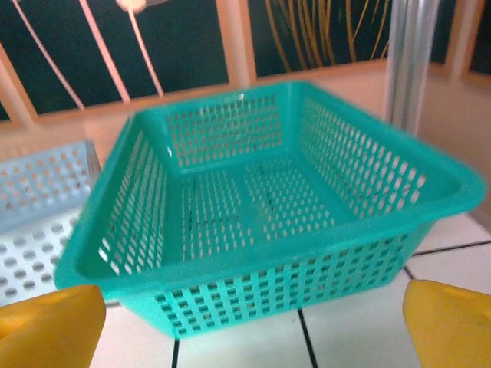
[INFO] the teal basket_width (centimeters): 26
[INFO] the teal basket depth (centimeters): 38
